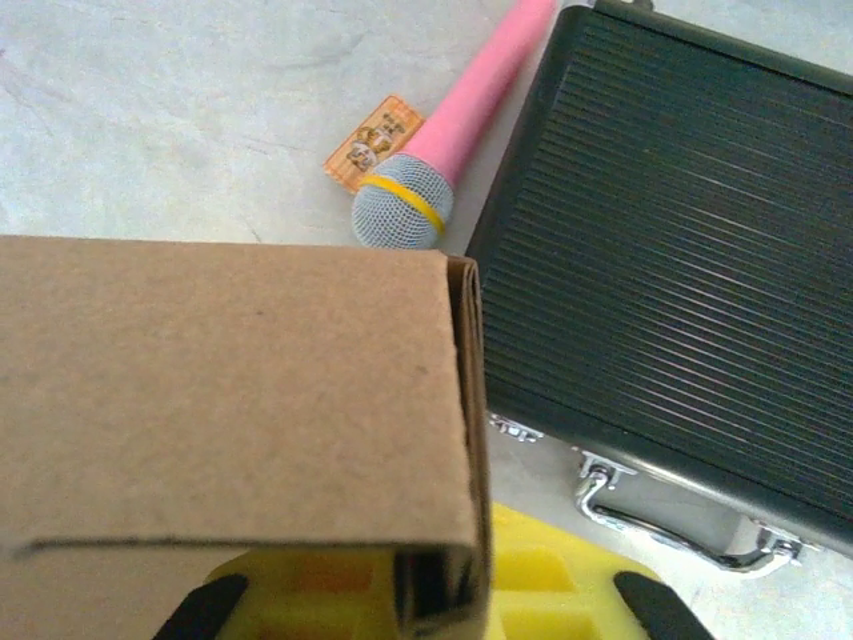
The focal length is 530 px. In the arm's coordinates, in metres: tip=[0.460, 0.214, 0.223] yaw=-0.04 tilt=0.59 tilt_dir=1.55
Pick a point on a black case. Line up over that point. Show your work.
Black case: pixel (668, 266)
Going straight down, the gripper lands at: (431, 443)
Error right in the image ≈ 0.106 m
Error up in the image ≈ 0.076 m
Image right, in the arm's axes = (cos(yaw), sin(yaw)) = (cos(-0.04), sin(-0.04)) = (0.999, -0.040)
Image up, in the arm's axes = (-sin(yaw), cos(yaw)) = (0.040, 0.999)
Move = error right · image right + error up · image up = 0.106 · (0.999, -0.040) + 0.076 · (0.040, 0.999) = (0.109, 0.072) m
Goal = tip + move = (0.460, 0.214) + (0.109, 0.072) = (0.569, 0.286) m
Length of the move = √(0.109² + 0.072²) = 0.131 m
Lined up to begin with (within 0.02 m)? 0.131 ≥ 0.02, so no
